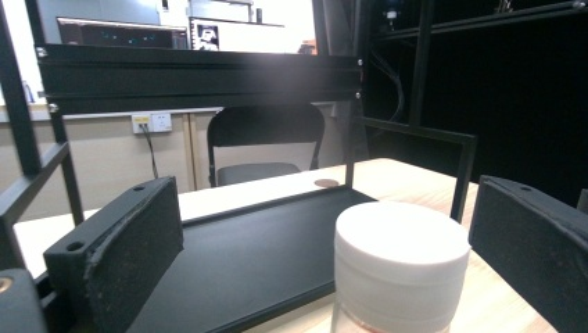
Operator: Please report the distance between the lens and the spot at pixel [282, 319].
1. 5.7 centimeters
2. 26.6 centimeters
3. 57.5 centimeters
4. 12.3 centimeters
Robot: 2.
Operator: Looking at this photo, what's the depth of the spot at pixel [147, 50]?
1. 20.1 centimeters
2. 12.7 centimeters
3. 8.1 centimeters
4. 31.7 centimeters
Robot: 4.
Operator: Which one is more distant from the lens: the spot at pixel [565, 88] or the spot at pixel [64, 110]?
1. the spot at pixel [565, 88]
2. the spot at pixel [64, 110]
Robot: 1.
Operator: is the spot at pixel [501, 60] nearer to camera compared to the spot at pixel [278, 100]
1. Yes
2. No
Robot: 2.
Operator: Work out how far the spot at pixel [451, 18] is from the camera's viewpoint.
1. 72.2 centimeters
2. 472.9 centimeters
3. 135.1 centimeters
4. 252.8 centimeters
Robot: 3.
